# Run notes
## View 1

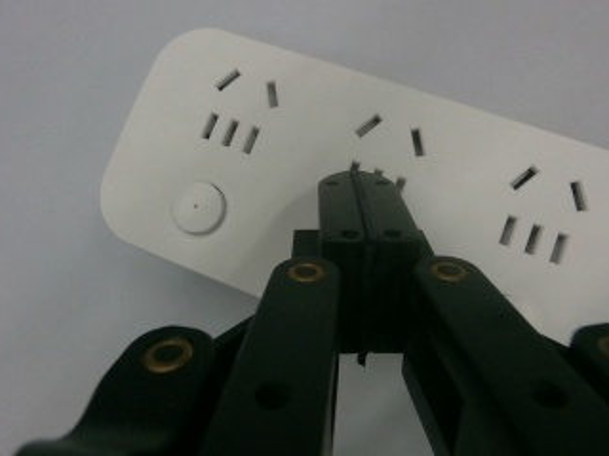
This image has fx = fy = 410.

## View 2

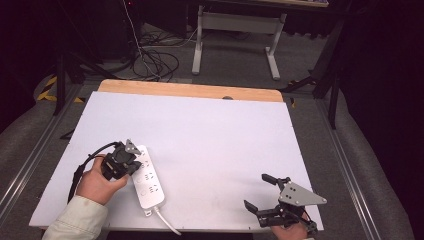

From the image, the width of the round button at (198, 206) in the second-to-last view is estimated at 1.4 cm.
